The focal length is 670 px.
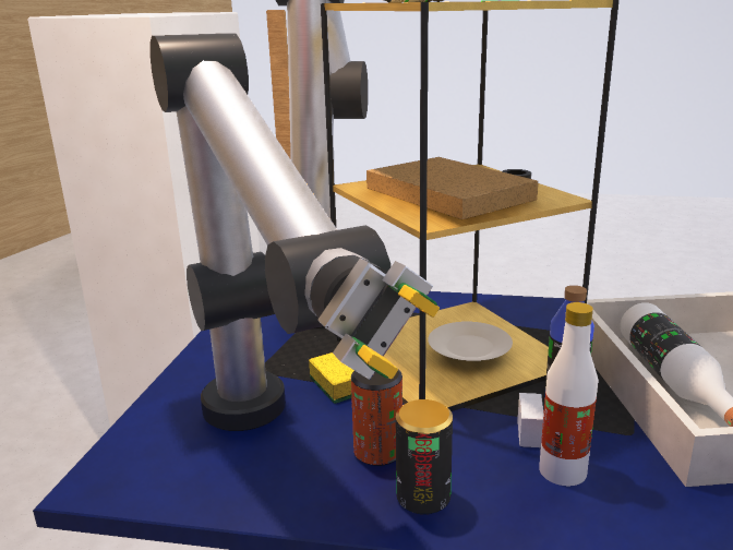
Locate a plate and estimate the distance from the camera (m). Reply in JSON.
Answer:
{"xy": [470, 341], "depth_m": 1.161}

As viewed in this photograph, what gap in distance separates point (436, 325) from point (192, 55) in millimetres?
642

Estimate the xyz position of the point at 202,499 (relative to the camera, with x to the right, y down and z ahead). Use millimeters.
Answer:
(-201, 275, 830)

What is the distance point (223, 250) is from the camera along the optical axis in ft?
2.920

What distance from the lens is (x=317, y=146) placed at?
1.190m

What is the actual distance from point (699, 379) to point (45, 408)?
245.5 cm

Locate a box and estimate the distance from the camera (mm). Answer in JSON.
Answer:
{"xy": [454, 187], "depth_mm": 956}

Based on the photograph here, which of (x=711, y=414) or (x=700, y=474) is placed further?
(x=711, y=414)

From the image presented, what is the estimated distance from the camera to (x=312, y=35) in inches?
45.32

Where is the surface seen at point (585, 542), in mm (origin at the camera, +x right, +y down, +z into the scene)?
(244, 299, 740)

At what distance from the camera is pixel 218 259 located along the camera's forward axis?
89.2 cm

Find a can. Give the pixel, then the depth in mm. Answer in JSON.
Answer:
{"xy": [375, 417], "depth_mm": 844}

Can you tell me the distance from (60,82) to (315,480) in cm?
142.9

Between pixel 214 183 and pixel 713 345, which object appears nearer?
pixel 214 183

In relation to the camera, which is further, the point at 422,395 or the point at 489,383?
the point at 489,383

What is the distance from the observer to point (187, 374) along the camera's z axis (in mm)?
1111

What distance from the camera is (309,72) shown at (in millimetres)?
1162

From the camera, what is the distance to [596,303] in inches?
45.24

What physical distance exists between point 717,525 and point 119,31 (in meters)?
1.672

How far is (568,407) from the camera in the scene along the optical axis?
78.6 cm
